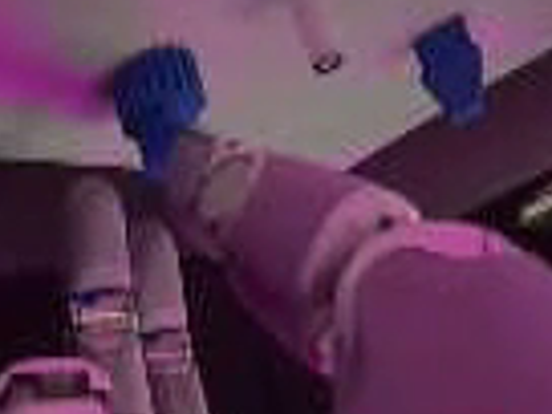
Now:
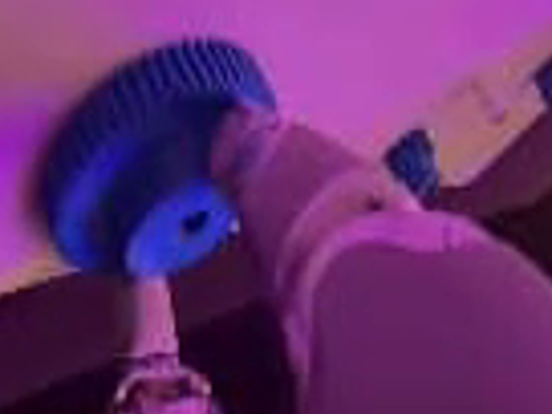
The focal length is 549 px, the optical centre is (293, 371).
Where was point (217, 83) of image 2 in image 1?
moved
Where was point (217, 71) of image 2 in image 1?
moved
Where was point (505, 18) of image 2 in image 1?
out of view
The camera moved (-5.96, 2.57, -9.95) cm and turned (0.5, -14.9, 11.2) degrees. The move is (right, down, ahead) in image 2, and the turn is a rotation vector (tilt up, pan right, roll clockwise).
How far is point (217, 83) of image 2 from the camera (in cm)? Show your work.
Match in image 1: it moved, so can't triangulate
Depth by eye ≈ 10.9 cm
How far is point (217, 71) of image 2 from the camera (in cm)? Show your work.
Match in image 1: it moved, so can't triangulate
Depth by eye ≈ 10.9 cm
